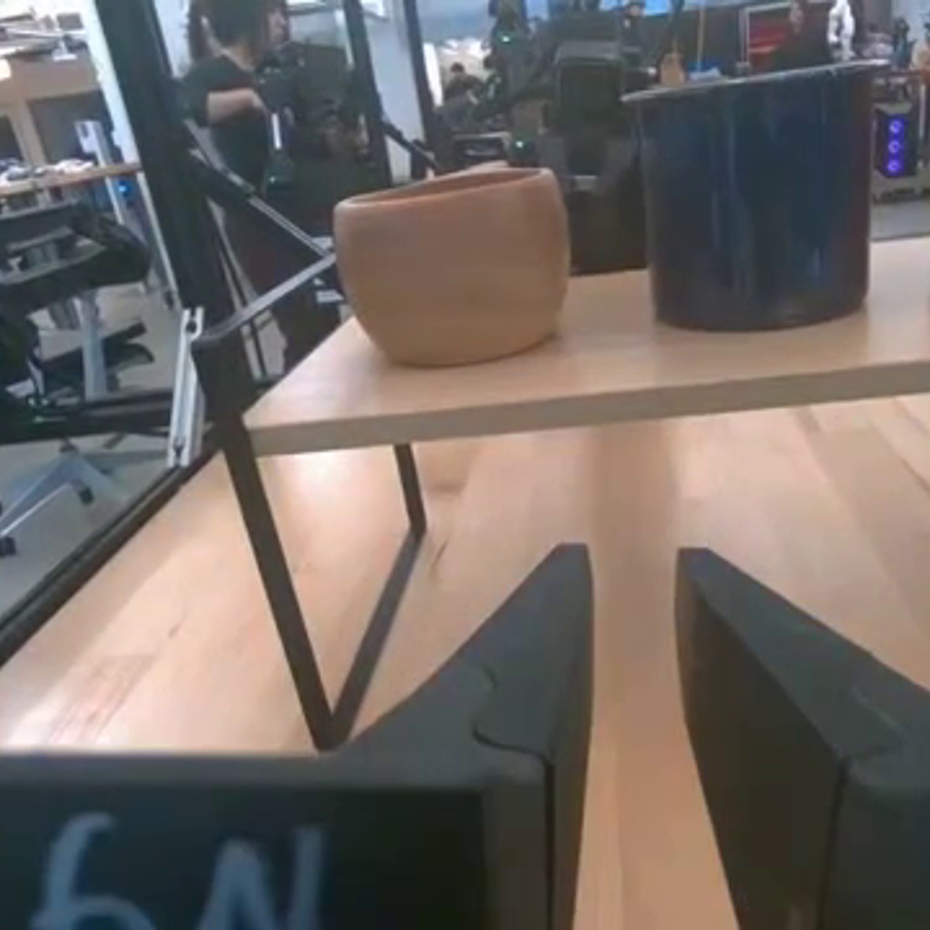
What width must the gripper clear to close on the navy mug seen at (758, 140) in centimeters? 8.5
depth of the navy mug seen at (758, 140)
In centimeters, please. 29.5
